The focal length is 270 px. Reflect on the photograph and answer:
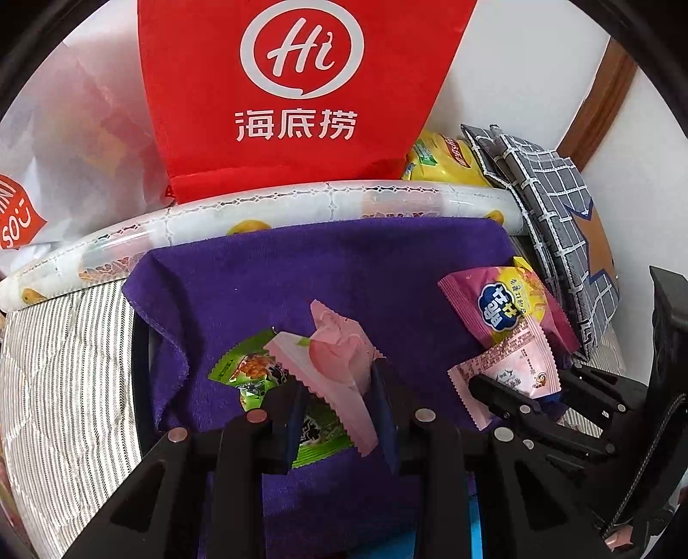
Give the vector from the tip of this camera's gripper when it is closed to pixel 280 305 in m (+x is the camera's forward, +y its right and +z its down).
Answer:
(0.057, -0.043, -0.030)

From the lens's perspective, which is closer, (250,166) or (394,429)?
(394,429)

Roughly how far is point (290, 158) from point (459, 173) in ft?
0.666

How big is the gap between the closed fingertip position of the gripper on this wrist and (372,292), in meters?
0.090

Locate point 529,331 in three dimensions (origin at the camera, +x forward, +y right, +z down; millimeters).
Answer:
(140, 123, 21)

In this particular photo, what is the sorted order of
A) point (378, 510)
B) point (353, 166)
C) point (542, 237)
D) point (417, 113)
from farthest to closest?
point (542, 237) → point (353, 166) → point (417, 113) → point (378, 510)

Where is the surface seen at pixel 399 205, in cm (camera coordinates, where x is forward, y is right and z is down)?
(20.6, 4.9, -7.7)

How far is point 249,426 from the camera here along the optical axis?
69mm

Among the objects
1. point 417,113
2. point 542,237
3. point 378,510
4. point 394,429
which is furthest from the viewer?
point 542,237

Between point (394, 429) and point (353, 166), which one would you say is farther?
point (353, 166)

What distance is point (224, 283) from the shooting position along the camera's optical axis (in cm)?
18.1

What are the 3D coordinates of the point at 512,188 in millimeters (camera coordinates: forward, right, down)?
(255, 213, -136)

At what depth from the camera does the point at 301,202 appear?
18.1cm

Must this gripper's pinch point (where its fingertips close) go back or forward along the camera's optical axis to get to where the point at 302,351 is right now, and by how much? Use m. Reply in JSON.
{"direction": "back", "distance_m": 0.023}

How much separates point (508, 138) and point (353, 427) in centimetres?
33.0

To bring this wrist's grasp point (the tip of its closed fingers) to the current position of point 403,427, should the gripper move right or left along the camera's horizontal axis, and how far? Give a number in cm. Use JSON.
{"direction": "right", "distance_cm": 1.9}

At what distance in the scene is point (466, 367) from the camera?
6.96 inches

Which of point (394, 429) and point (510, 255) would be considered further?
point (510, 255)

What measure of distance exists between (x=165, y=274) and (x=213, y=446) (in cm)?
14.0

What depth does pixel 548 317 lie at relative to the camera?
0.502ft

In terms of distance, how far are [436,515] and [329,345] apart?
0.080 meters

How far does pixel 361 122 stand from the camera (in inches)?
6.99

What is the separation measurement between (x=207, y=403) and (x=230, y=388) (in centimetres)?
2.0

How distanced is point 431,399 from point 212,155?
25.3 cm

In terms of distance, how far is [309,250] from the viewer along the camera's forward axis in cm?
19.7

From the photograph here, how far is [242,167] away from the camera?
0.192 metres

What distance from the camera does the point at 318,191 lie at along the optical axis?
0.605ft
